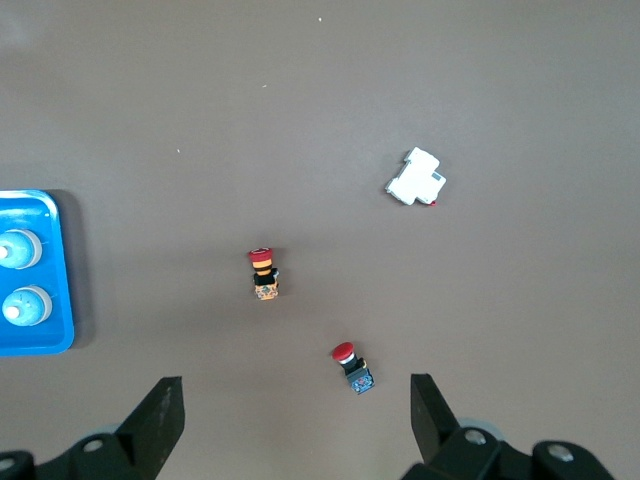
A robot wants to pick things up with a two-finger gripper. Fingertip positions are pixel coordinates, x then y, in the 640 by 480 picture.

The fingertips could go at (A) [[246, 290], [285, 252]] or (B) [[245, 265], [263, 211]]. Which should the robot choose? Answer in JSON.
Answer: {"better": "A", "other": "slips"}

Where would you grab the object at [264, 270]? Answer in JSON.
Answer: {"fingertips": [[248, 274], [284, 269]]}

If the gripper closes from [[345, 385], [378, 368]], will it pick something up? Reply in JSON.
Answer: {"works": true}

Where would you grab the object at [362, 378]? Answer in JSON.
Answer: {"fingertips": [[339, 372], [369, 355]]}

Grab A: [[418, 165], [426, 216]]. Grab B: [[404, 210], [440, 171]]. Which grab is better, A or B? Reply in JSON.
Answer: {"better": "B", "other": "finger_hits_object"}

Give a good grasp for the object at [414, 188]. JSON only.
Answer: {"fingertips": [[394, 163], [436, 202]]}

